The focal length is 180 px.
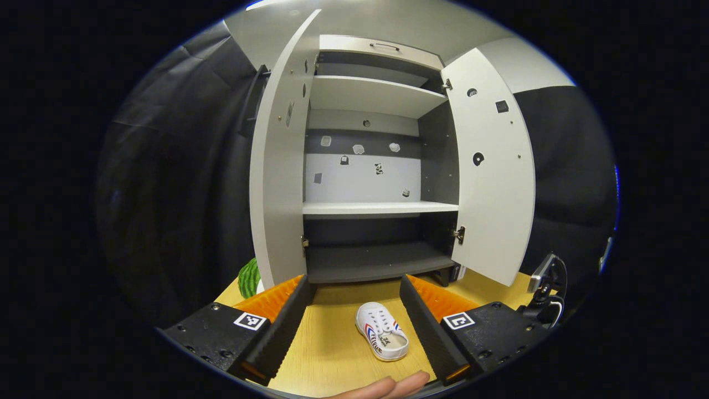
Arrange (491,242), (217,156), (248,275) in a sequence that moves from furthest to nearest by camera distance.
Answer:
(217,156), (248,275), (491,242)

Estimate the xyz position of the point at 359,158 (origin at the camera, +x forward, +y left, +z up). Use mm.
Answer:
(670, -18, 183)

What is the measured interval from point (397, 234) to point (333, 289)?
1.177ft

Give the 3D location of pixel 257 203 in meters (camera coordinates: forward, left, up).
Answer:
(0.148, 0.091, -0.004)

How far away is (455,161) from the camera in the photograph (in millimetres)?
474

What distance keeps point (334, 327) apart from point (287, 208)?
33.0 centimetres

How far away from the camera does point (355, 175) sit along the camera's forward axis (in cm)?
67.9

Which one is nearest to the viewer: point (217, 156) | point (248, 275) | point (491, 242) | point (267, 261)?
point (267, 261)

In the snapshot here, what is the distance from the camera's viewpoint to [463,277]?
51.0 centimetres

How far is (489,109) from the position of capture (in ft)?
0.955

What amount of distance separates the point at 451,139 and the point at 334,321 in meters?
0.684

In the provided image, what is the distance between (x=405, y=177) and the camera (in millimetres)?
714

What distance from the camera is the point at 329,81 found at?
433mm

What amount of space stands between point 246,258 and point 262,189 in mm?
939

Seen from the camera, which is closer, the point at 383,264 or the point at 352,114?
the point at 383,264

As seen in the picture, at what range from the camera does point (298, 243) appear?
1.047 feet

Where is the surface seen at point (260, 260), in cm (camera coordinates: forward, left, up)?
(15.5, 9.7, -7.2)

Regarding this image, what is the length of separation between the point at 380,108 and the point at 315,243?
65.5cm

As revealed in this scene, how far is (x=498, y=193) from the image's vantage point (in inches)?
12.10

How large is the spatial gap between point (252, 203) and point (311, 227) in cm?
50.6

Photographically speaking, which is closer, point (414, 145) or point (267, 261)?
point (267, 261)

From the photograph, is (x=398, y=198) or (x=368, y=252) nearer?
(x=368, y=252)

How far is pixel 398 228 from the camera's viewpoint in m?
0.692
